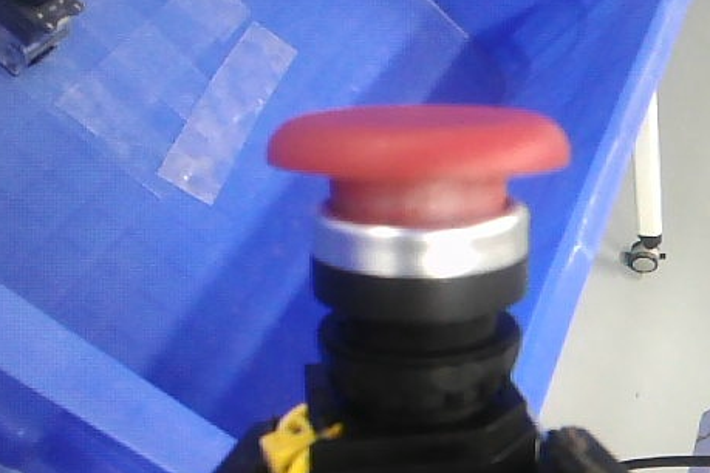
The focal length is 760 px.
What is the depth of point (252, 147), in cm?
41.6
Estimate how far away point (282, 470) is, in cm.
10.5
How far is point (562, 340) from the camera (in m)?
0.254
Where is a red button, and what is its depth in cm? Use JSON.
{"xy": [406, 166], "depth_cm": 9.3}
